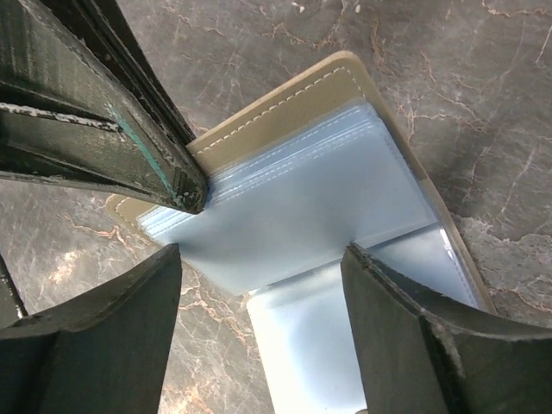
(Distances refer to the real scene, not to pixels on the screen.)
**So how far is the point at column 59, row 385 from the point at column 266, row 204?**
Roughly 7.9 cm

**Judge whether the point at column 379, row 181 lies more than 20 cm away from the camera.**
No

**What's the depth to the point at column 266, row 204?**
Roughly 12.5 cm

**Give me the range from the camera to the point at column 53, row 34.**
Roughly 10.0 cm

**From the camera's point of view, how much farther is the point at column 430, row 134 than the point at column 59, row 385?**
Roughly 10.0 cm

**how far is the point at column 430, row 134 from the point at column 512, row 332 in real life**
Roughly 11.2 cm

**Please estimate how far the point at column 379, row 181 lies from the point at column 53, row 34.**
Roughly 10.3 cm

